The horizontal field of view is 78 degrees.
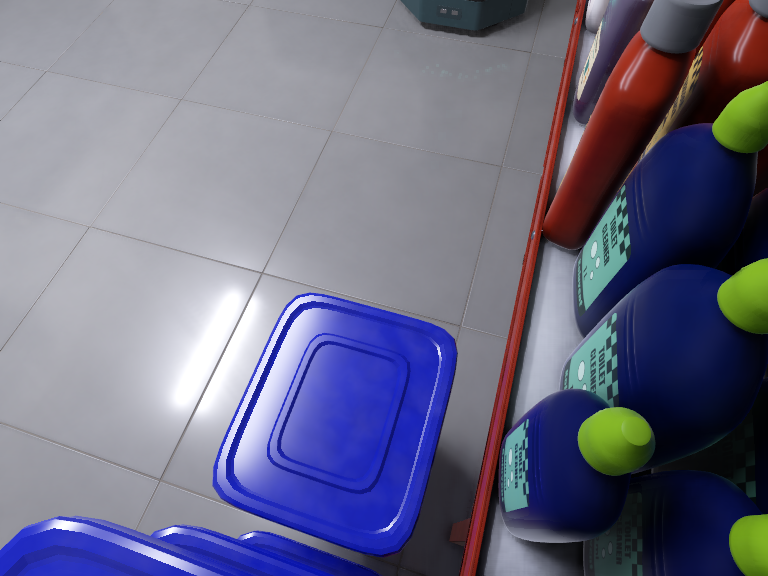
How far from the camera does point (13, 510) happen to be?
3.726ft

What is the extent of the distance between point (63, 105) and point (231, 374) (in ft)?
4.320

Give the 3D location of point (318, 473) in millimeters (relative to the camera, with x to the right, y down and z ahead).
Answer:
(-85, 240, 619)

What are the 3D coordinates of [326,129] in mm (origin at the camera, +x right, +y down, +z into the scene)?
(-204, -563, 1695)

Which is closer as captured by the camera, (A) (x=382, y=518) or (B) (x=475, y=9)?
(A) (x=382, y=518)

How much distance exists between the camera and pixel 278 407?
0.664 meters

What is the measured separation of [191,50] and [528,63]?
1.335 metres

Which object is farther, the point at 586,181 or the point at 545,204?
the point at 545,204

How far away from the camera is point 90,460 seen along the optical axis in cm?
118.5

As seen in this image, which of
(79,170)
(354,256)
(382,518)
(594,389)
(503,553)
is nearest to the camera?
(594,389)

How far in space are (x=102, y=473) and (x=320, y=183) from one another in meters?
1.018

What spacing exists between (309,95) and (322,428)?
1463 mm

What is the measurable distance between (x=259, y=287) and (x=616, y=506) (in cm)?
124.5

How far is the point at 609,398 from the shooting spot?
1.074 ft

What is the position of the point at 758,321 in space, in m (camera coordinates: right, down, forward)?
(0.179, 0.016, 0.228)

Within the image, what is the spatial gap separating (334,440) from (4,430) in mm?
1091

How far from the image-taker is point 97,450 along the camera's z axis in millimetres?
1195

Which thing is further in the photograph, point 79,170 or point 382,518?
point 79,170

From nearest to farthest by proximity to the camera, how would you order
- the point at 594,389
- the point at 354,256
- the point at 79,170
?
1. the point at 594,389
2. the point at 354,256
3. the point at 79,170

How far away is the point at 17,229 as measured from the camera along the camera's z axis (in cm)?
152.6

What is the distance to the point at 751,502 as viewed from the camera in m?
0.260

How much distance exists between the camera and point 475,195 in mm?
1536

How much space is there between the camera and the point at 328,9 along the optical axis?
2023 millimetres
